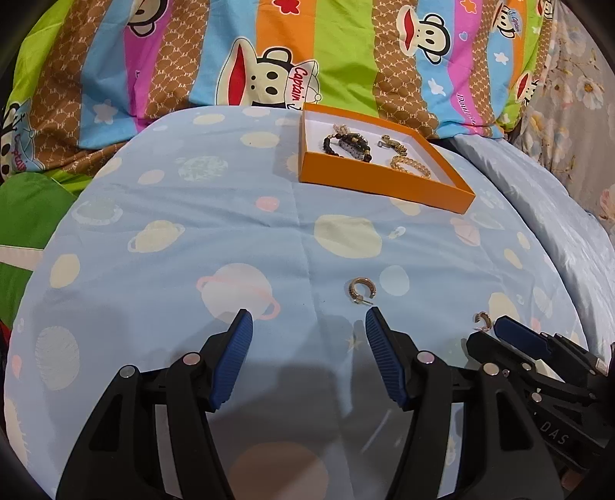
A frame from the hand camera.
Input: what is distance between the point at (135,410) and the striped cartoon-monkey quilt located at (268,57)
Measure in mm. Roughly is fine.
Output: Around 525 millimeters.
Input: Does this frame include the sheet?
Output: Yes.
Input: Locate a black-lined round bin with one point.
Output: I can't see the black-lined round bin here.
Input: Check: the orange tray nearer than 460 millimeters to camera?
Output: Yes.
